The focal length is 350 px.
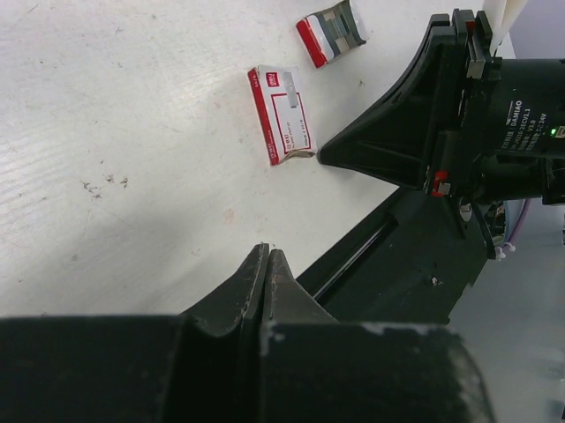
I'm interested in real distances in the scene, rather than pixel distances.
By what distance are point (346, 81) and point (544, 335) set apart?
0.561 m

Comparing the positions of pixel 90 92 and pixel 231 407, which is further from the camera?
pixel 90 92

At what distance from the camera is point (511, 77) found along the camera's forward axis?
18.8 centimetres

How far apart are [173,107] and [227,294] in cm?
15.3

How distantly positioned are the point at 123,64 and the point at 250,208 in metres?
0.113

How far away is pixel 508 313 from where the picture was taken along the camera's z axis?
0.487m

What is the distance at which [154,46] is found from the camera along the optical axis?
0.203 m

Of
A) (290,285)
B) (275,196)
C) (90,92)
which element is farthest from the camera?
(275,196)

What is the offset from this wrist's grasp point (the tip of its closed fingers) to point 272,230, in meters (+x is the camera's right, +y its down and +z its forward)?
(-0.001, -0.007, 0.096)

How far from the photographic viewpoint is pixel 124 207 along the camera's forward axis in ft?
0.613

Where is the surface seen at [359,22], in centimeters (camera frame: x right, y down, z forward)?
(7.1, -17.4, 31.1)

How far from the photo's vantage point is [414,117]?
0.726 ft

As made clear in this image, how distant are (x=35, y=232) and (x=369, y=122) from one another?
0.203 meters

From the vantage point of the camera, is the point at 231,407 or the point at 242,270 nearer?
the point at 231,407

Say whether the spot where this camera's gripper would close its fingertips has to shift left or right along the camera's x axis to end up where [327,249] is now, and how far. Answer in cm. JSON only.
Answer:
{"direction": "right", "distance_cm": 4.2}

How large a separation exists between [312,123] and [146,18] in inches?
5.34

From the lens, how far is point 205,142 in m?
0.219

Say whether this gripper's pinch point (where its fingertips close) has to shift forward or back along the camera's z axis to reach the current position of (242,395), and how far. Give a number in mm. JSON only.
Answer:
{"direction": "back", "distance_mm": 85}

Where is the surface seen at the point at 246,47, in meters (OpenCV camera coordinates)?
(-0.024, -0.118, 0.242)

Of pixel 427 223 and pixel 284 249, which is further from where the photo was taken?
pixel 427 223

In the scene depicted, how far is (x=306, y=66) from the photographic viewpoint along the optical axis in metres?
0.276

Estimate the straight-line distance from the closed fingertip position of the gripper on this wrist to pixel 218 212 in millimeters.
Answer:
82

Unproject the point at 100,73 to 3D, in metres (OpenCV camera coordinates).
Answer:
(-0.097, -0.076, 0.184)

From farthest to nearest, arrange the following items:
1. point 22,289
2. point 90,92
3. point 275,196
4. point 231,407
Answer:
point 275,196 → point 90,92 → point 22,289 → point 231,407

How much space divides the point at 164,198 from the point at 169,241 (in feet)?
0.083

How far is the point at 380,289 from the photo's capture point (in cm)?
31.3

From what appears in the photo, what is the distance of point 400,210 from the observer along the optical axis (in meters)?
0.346
